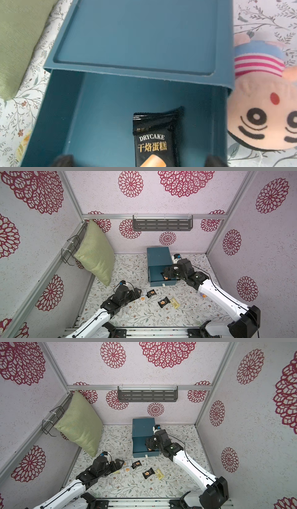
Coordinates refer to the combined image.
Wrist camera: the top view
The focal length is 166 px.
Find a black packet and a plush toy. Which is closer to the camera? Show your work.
Black packet: pixel (154, 139), depth ≈ 17.6 cm
Plush toy: pixel (271, 116), depth ≈ 21.8 cm
Compare the depths: 17.6 < 21.8
Closer: black packet
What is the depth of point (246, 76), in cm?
26.1
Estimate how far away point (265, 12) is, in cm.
37.8
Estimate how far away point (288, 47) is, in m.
0.33
